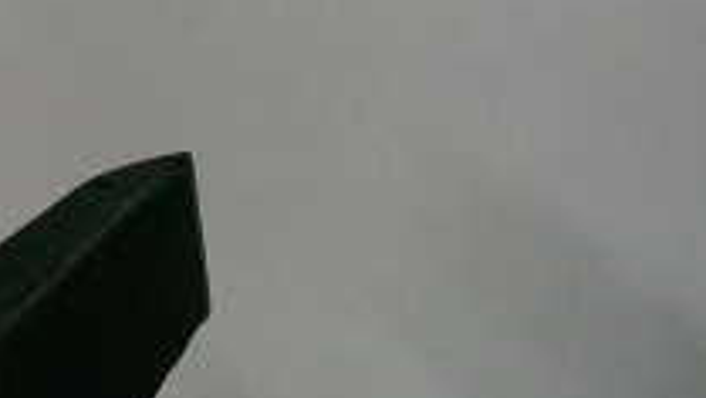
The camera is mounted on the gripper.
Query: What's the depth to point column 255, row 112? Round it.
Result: 8 in
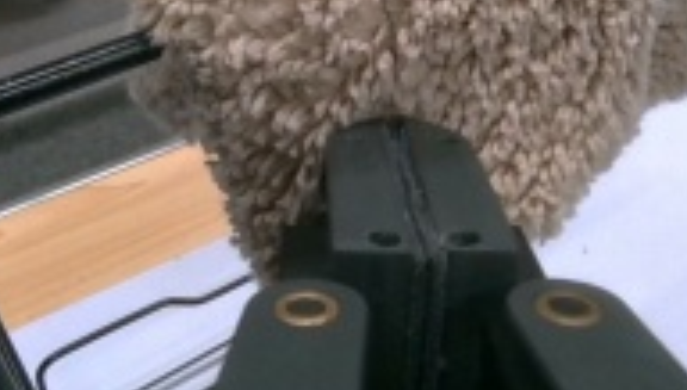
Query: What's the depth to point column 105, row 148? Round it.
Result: 53 in
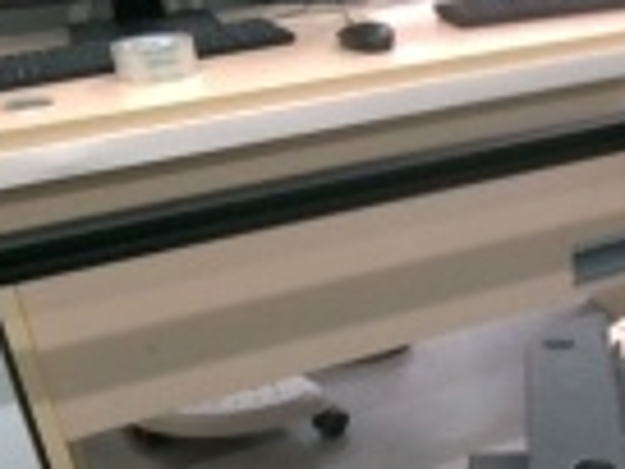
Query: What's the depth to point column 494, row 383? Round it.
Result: 76 in
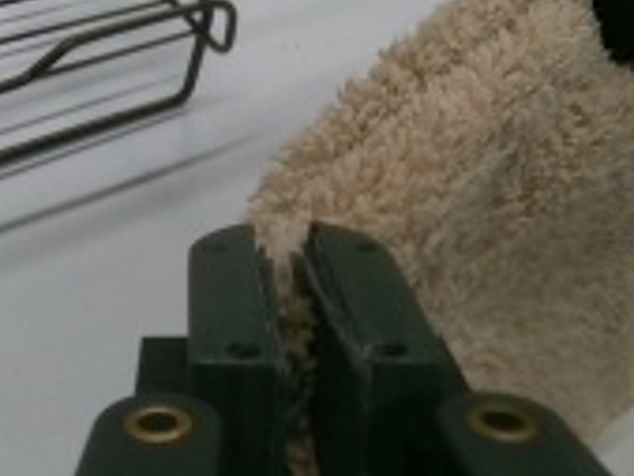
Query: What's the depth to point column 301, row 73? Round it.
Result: 13 in
